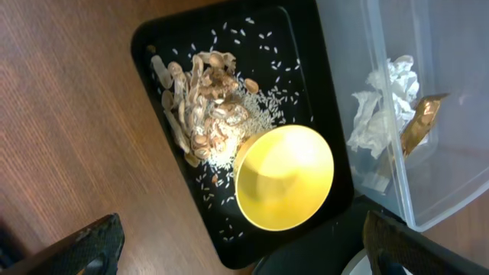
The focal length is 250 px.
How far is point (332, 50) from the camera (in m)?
0.30
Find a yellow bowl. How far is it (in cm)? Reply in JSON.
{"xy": [284, 177], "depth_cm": 31.2}
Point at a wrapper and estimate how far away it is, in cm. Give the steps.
Pixel: (420, 121)
Edge pixels: (412, 118), (431, 128)
Size in the image = √((431 − 412)² + (128 − 118)²) = 21 px
Actual size ≈ 3.0 cm
Distance = focal length × actual size / size in the image = 250 × 3.0 / 21 = 35.7 cm
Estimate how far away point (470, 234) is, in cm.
49.7
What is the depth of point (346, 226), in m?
0.38
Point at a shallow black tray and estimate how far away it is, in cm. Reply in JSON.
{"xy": [153, 42], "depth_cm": 24.0}
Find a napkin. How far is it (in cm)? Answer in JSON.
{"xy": [382, 107], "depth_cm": 23.7}
